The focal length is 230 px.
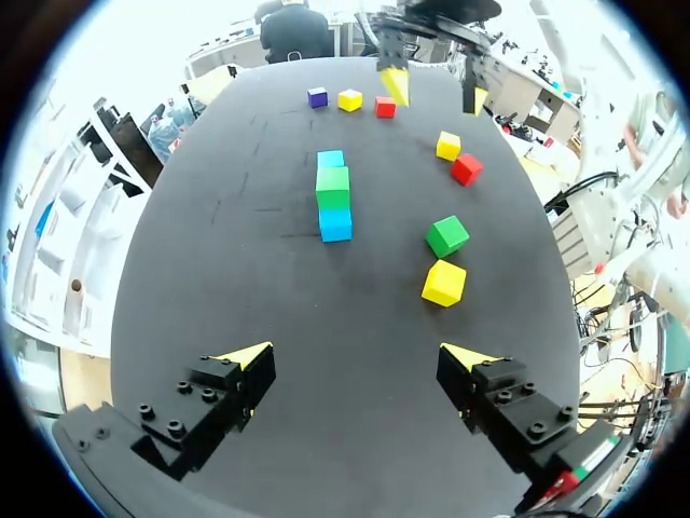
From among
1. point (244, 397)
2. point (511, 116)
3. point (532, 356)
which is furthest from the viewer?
point (511, 116)

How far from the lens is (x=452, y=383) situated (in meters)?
0.08

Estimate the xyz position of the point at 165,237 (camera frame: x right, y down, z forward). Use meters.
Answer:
(-0.267, -0.037, 0.235)

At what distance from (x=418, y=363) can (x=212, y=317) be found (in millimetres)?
211

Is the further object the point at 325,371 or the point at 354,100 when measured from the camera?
the point at 354,100

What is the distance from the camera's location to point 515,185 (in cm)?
28.7

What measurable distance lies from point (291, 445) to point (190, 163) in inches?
17.20

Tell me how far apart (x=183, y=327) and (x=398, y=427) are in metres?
0.24

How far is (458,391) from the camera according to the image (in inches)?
3.00

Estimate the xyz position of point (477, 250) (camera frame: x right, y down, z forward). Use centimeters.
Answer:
(14.1, -1.5, 23.7)

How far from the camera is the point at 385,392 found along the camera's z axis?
0.18 m

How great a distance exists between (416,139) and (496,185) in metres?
0.14

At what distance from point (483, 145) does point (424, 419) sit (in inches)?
16.75

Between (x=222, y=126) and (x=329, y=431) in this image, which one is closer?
(x=329, y=431)

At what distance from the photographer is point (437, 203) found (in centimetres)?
26.1

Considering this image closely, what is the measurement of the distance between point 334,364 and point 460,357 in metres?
0.13

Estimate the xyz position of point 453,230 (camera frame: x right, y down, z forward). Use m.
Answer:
(0.098, -0.034, 0.212)

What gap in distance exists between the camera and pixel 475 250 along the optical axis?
0.24 metres

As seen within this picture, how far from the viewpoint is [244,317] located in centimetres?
20.2

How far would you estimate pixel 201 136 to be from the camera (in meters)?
0.32

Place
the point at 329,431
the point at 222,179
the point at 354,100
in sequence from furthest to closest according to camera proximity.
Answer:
1. the point at 354,100
2. the point at 222,179
3. the point at 329,431

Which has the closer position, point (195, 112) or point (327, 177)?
point (327, 177)

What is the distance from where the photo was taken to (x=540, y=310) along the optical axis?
20.7cm
